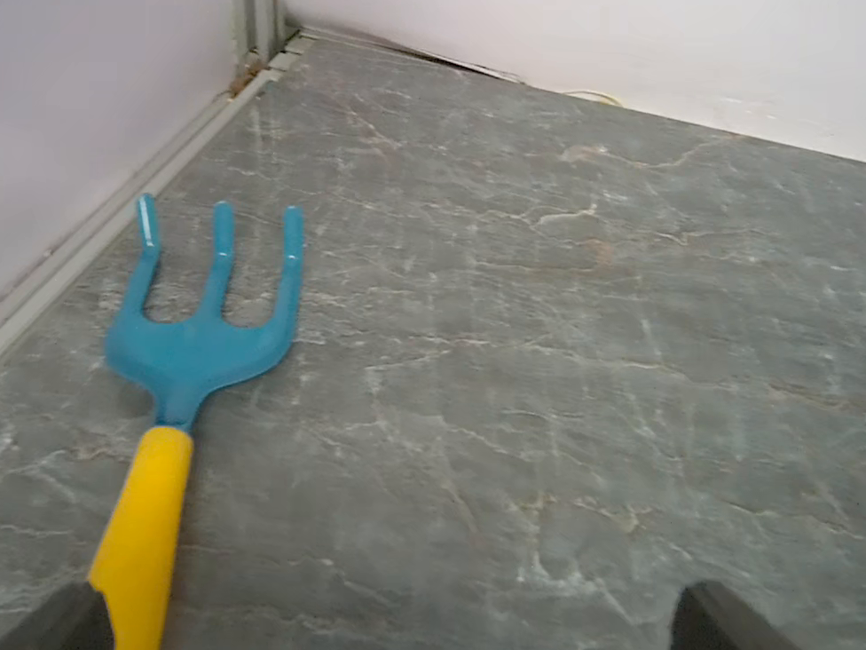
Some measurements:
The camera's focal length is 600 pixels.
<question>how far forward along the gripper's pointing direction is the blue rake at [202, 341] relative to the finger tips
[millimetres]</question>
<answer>~136 mm</answer>
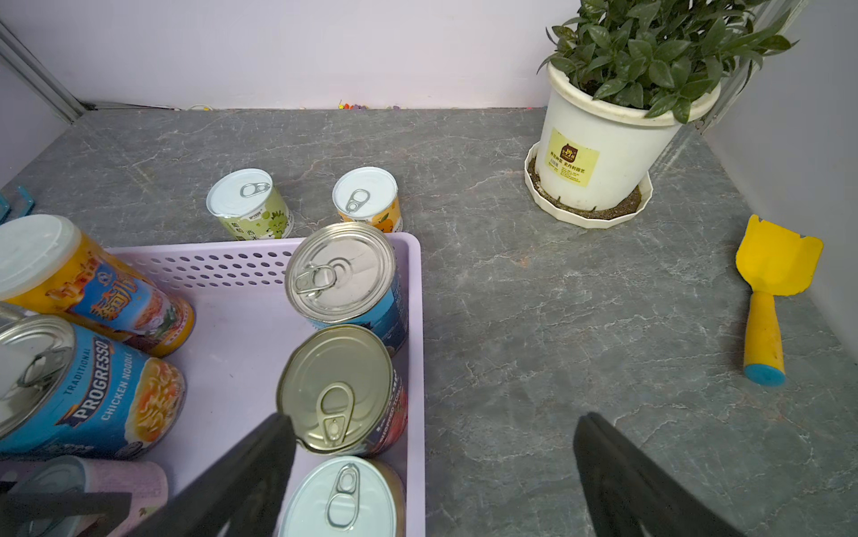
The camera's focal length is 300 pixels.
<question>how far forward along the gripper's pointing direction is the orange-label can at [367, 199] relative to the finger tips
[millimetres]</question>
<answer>~274 mm</answer>
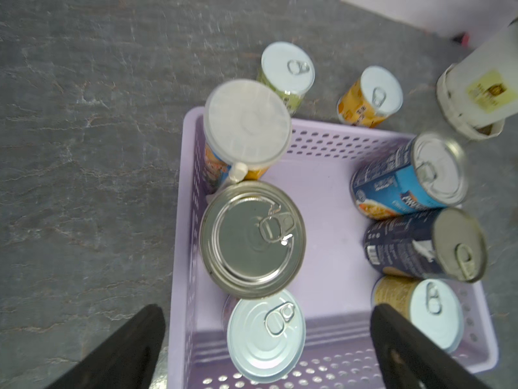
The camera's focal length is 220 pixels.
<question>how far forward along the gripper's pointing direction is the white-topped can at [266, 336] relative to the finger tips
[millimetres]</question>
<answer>~61 mm</answer>
